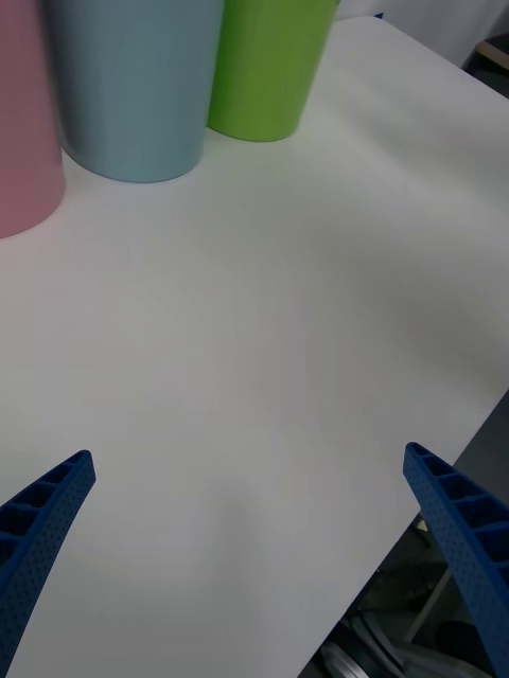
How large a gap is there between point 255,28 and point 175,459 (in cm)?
40.8

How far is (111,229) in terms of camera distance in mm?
385

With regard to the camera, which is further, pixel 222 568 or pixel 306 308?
pixel 306 308

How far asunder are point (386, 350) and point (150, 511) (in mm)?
247

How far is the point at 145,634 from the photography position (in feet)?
0.78

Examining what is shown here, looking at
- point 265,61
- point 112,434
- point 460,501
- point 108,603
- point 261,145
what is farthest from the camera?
point 261,145

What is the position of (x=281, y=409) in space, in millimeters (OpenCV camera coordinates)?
(23, 54, 332)

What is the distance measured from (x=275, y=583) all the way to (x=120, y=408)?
0.16 meters

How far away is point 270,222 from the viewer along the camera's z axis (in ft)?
1.44

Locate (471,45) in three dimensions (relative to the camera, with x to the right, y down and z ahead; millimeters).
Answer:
(607, -825, 1148)

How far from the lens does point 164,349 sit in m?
0.33

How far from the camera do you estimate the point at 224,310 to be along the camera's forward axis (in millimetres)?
366

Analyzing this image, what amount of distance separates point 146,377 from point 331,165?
14.52 inches

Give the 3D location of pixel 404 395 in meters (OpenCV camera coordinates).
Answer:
(0.134, 0.048, 0.367)

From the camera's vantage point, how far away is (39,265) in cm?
34.3

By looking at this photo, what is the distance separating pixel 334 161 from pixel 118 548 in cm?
48.6

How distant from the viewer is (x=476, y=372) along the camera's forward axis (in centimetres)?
40.0

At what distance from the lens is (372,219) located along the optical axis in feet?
1.58

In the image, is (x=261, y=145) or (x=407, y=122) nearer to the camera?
(x=261, y=145)

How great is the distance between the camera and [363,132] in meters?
0.58

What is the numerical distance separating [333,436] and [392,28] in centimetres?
85.1

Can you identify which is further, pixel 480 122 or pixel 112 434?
pixel 480 122

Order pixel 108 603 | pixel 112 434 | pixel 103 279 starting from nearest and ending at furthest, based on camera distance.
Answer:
1. pixel 108 603
2. pixel 112 434
3. pixel 103 279
